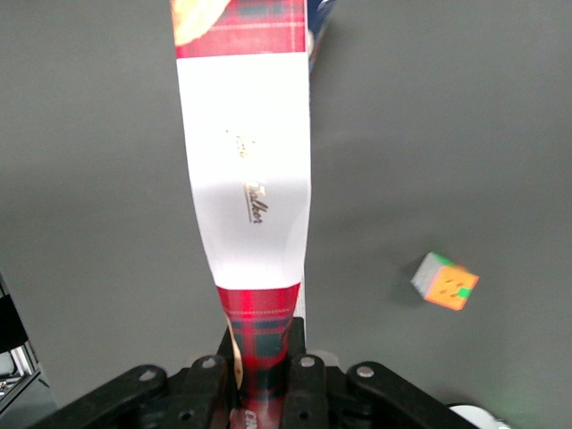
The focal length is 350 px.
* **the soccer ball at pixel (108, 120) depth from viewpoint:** no soccer ball in view
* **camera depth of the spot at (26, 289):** 53.2 cm
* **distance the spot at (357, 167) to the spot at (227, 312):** 40.4 cm
